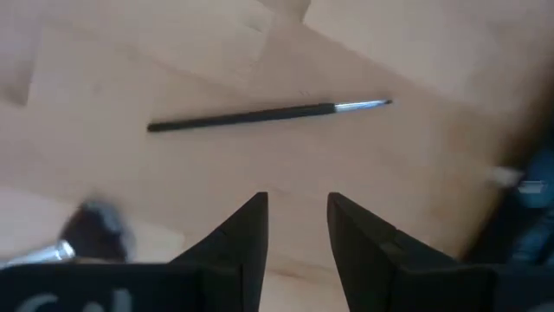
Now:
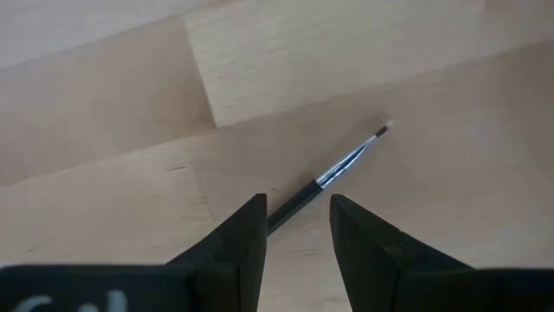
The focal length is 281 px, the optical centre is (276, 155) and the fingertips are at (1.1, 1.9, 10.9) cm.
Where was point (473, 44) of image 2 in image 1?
[456, 88]
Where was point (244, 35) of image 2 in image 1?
out of view
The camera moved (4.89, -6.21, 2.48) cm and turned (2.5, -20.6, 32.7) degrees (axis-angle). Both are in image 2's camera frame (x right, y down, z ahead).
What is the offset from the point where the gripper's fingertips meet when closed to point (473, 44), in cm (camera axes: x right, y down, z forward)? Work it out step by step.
Match in image 1: (456, 88)
Lens distortion: small
Corrected for the turn = (456, 88) rotated by (-2.5, 20.6, -32.7) degrees = (541, -66)
Shift in y = -66 - 44 = -110 px
Pixels from centre = -66 - 155 = -221 px
Depth = (focal length * move down - pixels from centre * move ahead) / shift = (281 * (-6.21) - (-221) * 2.48) / (-110) = (-1745.01 - (-548.08)) / (-110) = -1196.93 / (-110) = 10.9 cm
Right of the camera ~ 7.8 cm
Down from the camera ~ -4.4 cm
From the fingertips = (right, down, depth) - fingertips = (7.8, -4.4, 10.9) - (1.1, 1.9, 10.9) = (6.7, -6.3, 0.0) cm
Would the fingertips close on that exact spot? no
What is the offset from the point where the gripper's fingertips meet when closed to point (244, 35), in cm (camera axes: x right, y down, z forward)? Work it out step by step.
Match in image 1: out of view, so can't triangulate
Depth ~ 10.5 cm
Right of the camera = (x - centre x) * depth / focal length = (244 - 276) * 10.5 / 281 = -1.2 cm
Down from the camera = (y - centre y) * depth / focal length = (35 - 155) * 10.5 / 281 = -4.5 cm
From the fingertips = (right, down, depth) - fingertips = (-1.2, -4.5, 10.5) - (1.1, 1.9, 10.9) = (-2.3, -6.4, -0.4) cm
Would the fingertips close on that exact spot? no
